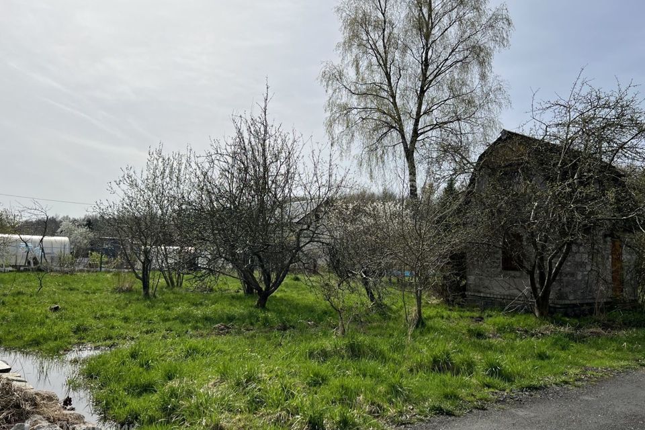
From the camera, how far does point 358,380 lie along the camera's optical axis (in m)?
5.24

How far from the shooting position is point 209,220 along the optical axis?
10.6 metres

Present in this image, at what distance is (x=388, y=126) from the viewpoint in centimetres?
1825

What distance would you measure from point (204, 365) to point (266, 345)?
160 cm

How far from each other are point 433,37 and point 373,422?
669 inches

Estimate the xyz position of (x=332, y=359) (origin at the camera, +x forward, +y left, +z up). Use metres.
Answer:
(6.21, -0.14, -2.11)

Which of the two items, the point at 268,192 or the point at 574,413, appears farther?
the point at 268,192

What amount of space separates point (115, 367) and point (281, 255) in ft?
19.5

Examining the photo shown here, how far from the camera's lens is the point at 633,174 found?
9.73m

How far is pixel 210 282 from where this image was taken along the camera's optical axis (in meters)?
12.0

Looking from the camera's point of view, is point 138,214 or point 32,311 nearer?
point 32,311

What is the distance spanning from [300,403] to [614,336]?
8.17m

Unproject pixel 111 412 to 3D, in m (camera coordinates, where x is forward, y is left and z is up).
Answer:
(4.77, 2.37, -2.22)

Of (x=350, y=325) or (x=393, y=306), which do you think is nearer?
(x=350, y=325)

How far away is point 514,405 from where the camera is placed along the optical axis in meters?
5.04

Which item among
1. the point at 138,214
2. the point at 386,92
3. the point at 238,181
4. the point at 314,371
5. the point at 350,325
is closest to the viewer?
the point at 314,371

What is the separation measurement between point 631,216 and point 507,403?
584cm

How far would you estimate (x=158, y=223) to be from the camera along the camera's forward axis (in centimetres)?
1429

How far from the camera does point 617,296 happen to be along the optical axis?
13102 mm

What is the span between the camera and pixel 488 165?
1148 centimetres

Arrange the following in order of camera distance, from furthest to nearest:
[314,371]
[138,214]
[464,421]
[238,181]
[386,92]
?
[386,92], [138,214], [238,181], [314,371], [464,421]

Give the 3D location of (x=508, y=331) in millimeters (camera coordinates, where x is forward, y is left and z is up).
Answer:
(9430, -4130, -2591)

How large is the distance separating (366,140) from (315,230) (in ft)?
26.2
